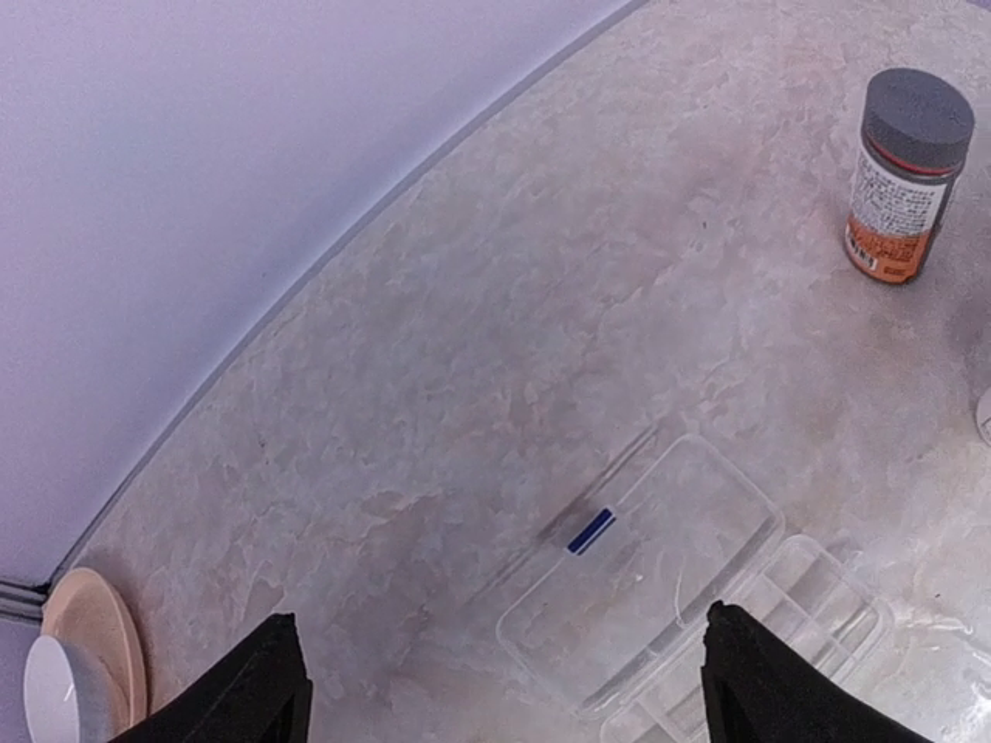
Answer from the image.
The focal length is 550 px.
### How far forward of the tool tip is the grey-capped orange-labelled bottle seen at (917, 130), along the tool axis in cm? Number only.
12.1

### vertical offset, wrist-cam image, gripper line to the grey-capped orange-labelled bottle seen at (917, 130)
Use cm. Number only. Positive means down.
-10.4

### Which way is the grey-capped orange-labelled bottle seen at (917, 130), left or right of the gripper jaws?
right

